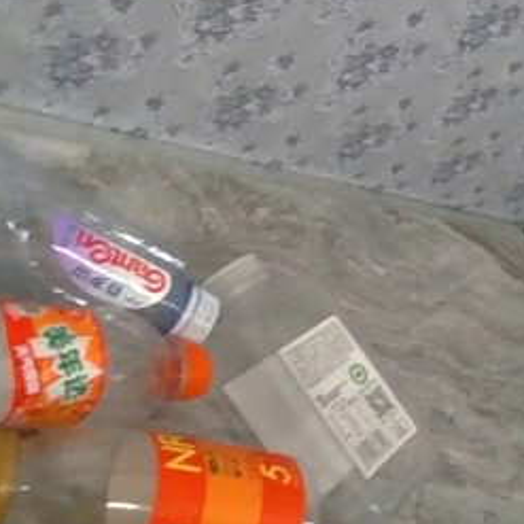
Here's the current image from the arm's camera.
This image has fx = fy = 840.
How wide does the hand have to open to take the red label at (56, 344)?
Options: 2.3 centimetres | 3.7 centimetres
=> 3.7 centimetres
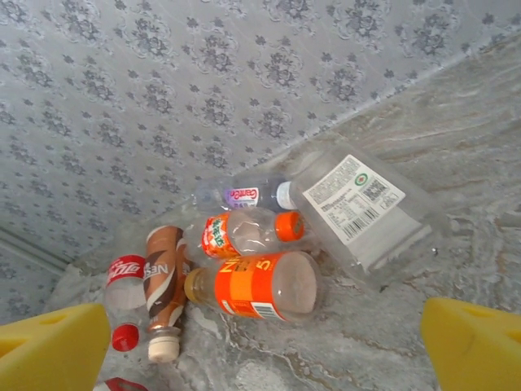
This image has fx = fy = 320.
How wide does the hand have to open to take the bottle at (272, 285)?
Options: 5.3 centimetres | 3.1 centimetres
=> 5.3 centimetres
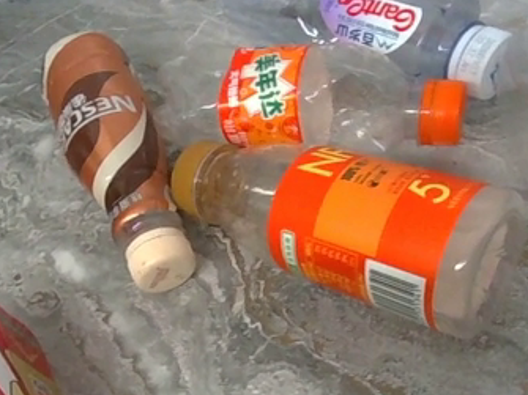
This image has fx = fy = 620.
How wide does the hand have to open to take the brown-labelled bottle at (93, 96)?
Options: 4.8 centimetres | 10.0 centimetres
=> 4.8 centimetres
